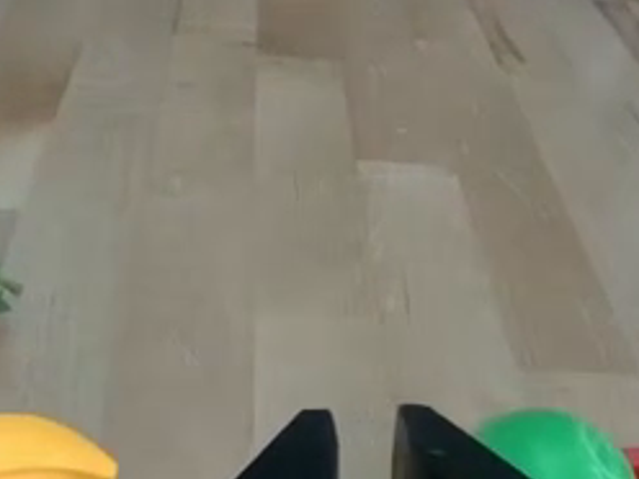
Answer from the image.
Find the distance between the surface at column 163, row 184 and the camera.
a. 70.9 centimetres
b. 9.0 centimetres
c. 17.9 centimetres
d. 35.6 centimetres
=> d
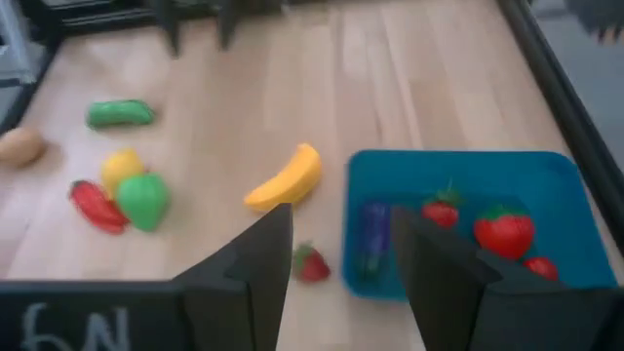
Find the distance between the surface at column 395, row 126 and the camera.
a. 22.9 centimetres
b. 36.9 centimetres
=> b
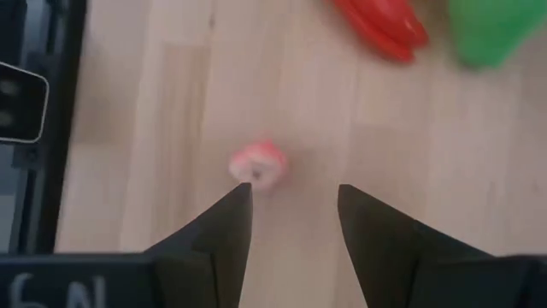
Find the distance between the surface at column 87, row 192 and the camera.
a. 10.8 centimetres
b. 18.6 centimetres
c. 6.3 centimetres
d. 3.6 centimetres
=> b
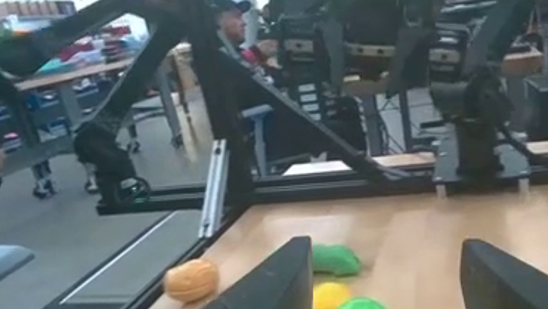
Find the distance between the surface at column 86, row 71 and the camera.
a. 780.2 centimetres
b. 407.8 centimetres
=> b
